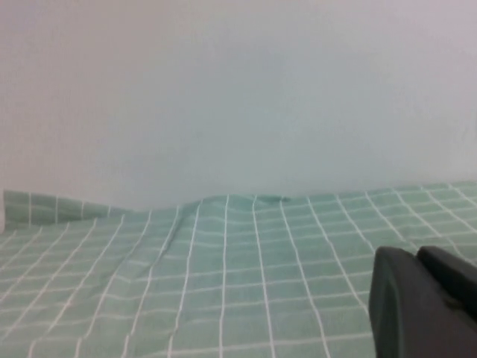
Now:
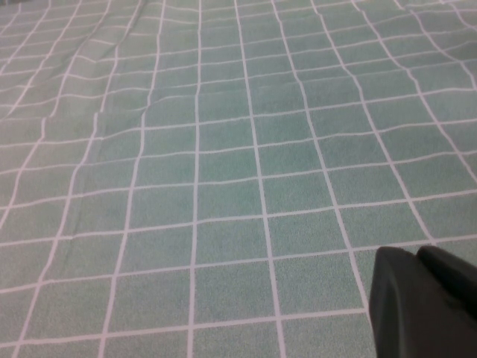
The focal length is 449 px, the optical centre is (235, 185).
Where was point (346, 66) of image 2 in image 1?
[357, 294]
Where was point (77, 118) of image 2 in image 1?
[109, 340]
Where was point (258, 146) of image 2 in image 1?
out of view
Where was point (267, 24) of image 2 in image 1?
[284, 249]
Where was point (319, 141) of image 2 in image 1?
out of view
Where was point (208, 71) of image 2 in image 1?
[231, 293]
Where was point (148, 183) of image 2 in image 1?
out of view
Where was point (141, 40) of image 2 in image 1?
[172, 261]
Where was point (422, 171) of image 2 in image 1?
out of view
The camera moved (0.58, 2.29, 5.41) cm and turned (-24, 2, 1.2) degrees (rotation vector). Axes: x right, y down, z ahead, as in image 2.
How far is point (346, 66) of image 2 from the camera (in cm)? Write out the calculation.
Same point in image 1: (357, 294)
Lens distortion: small
With the camera's turn undone = (357, 294) rotated by (24, -2, -1.2) degrees = (339, 100)
Disparity in y = 100 - 66 = 34 px
Pixels from centre = 100 - 185 = -85 px
Depth = (focal length * move down - pixels from centre * move ahead) / disparity = (449 * 2.29 - (-85) * 5.41) / 34 = (1028.21 - (-459.85)) / 34 = 1488.06 / 34 = 43.8 cm
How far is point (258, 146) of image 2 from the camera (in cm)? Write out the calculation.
Same point in image 1: out of view, so can't triangulate
Estimated depth ~ 36.5 cm
